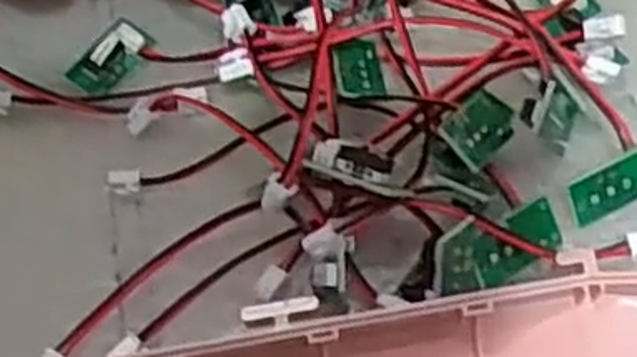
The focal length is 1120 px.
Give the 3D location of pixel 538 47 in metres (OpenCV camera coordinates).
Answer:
(0.062, -0.037, 0.318)

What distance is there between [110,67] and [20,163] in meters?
0.041

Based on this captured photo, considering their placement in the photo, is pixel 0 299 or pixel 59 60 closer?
pixel 0 299

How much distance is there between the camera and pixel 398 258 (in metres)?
0.303

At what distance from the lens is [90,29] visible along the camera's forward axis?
364 millimetres

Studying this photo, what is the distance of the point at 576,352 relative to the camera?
273 mm

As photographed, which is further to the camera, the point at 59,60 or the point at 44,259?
the point at 59,60

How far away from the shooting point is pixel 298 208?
29.7 cm

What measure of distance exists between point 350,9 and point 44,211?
0.360 ft

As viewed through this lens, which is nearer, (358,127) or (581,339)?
(581,339)

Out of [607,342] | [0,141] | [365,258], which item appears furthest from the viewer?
[0,141]

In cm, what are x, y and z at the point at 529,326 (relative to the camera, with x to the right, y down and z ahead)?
(5.2, 3.6, 27.7)

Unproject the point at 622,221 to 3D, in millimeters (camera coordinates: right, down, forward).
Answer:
(82, 12, 306)

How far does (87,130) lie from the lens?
334 mm

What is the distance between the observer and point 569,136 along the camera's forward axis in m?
0.320

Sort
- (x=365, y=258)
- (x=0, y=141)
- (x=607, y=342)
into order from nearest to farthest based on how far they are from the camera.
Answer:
(x=607, y=342) → (x=365, y=258) → (x=0, y=141)

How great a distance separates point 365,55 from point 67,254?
104 millimetres

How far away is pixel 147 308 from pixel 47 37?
0.109 metres

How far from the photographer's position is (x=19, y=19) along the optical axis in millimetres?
368

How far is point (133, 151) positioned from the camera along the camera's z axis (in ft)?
1.078

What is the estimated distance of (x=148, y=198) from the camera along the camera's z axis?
1.052 ft

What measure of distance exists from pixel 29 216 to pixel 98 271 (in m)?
0.032

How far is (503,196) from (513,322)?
0.039 metres
